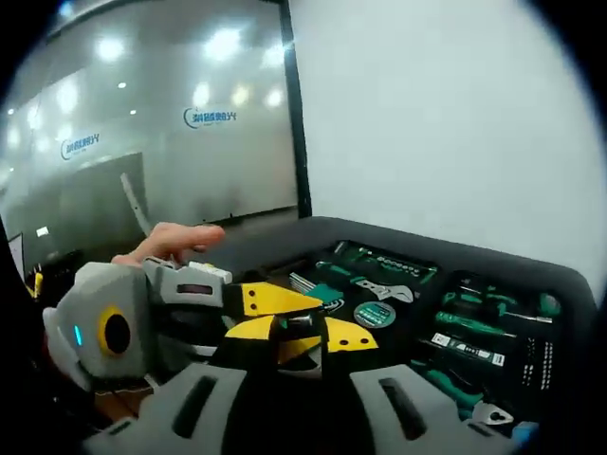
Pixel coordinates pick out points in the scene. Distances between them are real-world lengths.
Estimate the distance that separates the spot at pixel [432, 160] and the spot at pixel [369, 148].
25.1 cm
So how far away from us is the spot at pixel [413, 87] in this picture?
44.5 cm
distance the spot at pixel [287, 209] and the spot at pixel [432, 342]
92.7 cm
